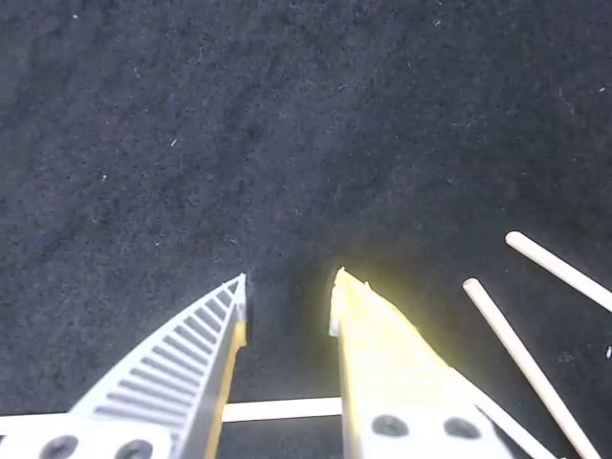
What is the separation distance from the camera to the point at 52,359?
0.506 ft

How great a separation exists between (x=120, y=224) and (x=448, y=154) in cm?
12.1

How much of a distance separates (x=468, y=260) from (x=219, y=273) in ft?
0.297

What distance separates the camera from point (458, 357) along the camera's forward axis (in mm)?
160

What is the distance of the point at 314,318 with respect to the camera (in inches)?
6.18

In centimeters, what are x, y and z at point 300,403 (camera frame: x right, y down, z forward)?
(0.2, 6.5, 15.7)

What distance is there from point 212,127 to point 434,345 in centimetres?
11.3

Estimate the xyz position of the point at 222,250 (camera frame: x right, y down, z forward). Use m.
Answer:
(-0.026, 0.009, 0.156)

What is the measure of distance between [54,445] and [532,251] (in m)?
0.157

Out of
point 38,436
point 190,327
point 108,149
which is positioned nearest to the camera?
point 38,436

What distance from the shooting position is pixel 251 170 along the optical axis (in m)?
0.156

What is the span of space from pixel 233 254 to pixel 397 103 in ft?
0.264

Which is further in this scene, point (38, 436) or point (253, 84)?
point (253, 84)

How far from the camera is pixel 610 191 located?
0.161 metres

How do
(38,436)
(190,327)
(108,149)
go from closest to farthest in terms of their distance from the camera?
(38,436), (190,327), (108,149)

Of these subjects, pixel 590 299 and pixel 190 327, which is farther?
pixel 590 299

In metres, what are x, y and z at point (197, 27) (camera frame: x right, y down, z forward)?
(-0.034, -0.070, 0.155)

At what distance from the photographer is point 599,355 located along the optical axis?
16.1 cm

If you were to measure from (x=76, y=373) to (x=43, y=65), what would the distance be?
0.109 metres

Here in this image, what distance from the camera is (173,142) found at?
15.5 cm

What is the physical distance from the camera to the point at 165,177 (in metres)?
0.155

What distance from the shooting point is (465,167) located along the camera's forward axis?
6.26 inches

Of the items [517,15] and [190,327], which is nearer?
[190,327]
